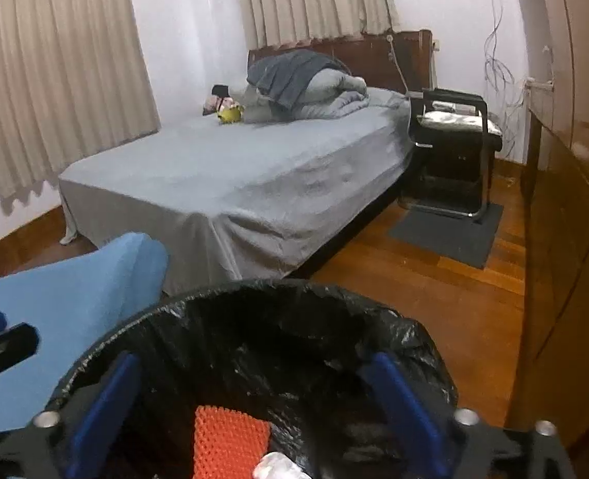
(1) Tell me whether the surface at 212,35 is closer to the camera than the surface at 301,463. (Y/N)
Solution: N
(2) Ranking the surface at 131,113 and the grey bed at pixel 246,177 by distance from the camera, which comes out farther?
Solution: surface at 131,113
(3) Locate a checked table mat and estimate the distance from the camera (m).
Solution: no checked table mat in this image
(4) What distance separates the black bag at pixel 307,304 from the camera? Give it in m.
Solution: 0.32
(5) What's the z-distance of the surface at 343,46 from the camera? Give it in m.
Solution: 2.21
